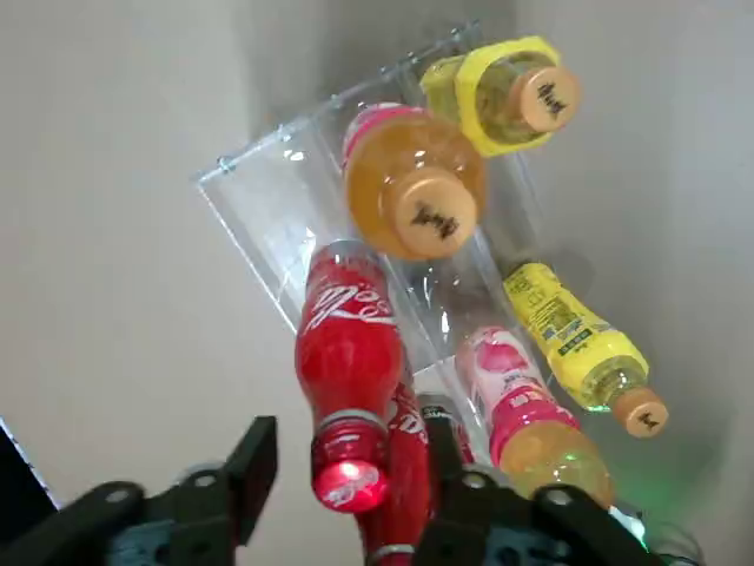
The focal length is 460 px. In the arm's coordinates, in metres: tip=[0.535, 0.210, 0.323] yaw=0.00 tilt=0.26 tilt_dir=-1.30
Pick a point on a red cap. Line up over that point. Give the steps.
Red cap: at (349, 448)
Spot straight below the gripper: (354, 437)
Error right in the image ≈ -0.002 m
Error up in the image ≈ -0.001 m
Image right, in the arm's axes = (cos(yaw), sin(yaw)) = (cos(0.00), sin(0.00)) = (1.000, 0.000)
Image up, in the arm's axes = (-sin(yaw), cos(yaw)) = (0.000, 1.000)
Move = error right * image right + error up * image up = -0.002 * (1.000, 0.000) + (-0.001) * (0.000, 1.000) = (-0.002, -0.001) m
Goal = tip + move = (0.535, 0.210) + (-0.002, -0.001) = (0.533, 0.209) m
Length of the move = sqrt((-0.002)^2 + (-0.001)^2) = 0.002 m
Lined up already (within 0.02 m)? 0.002 < 0.02, so yes
